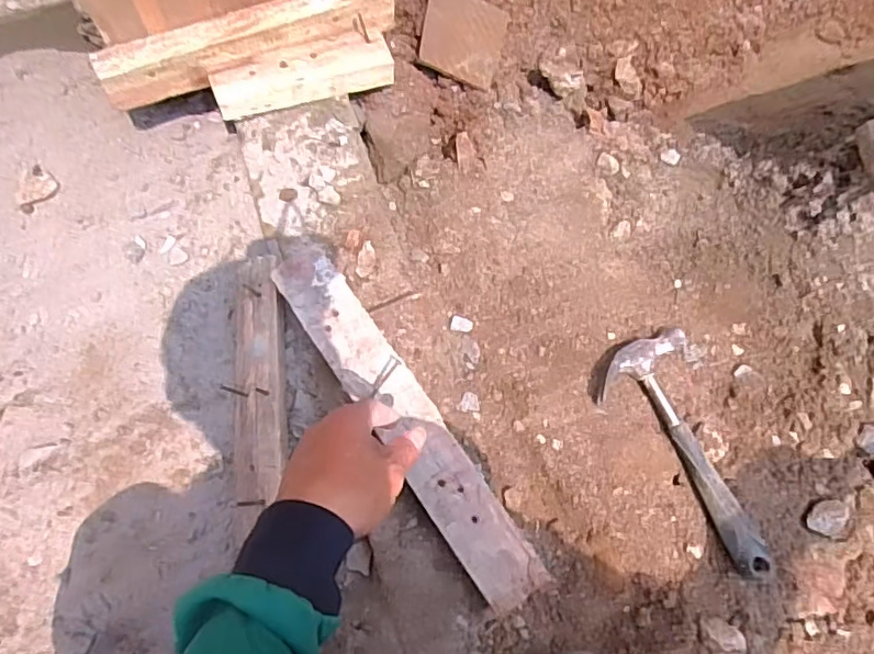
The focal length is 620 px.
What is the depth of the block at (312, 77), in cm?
72.9
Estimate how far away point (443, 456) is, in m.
0.568
